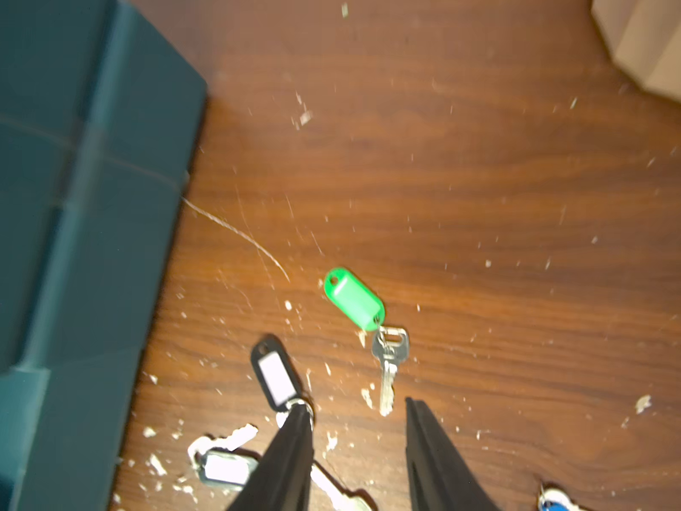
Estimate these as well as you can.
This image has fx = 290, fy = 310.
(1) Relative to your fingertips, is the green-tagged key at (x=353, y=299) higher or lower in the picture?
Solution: higher
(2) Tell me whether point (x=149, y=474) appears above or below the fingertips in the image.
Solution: below
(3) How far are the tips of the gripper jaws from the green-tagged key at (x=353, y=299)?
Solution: 10.8 centimetres
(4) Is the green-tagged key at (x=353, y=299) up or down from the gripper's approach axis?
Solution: down
